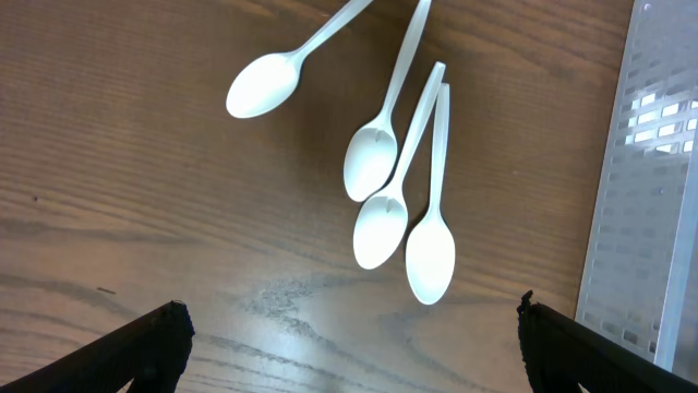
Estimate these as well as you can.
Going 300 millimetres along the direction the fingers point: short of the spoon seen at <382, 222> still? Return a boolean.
false
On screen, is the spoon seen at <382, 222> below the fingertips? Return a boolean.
false
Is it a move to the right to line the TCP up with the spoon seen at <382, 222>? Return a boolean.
true
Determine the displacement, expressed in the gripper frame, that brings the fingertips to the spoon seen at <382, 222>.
right by 24 millimetres; down by 64 millimetres; forward by 164 millimetres
